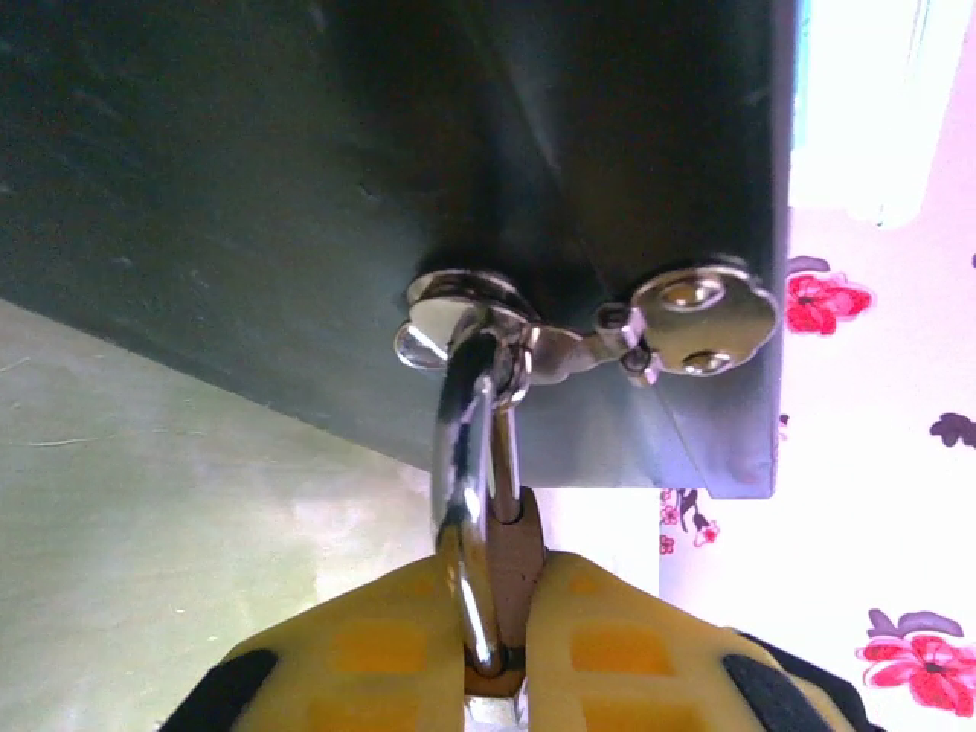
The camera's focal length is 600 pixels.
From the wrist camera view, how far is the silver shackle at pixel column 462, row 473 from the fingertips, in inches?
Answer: roughly 1.7 in
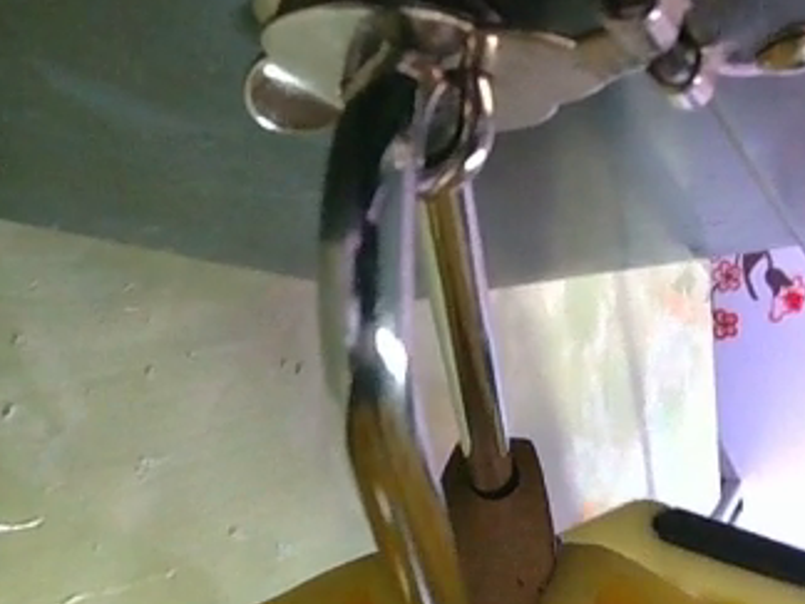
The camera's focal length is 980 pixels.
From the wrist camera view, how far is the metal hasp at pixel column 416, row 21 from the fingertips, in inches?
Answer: roughly 2.2 in
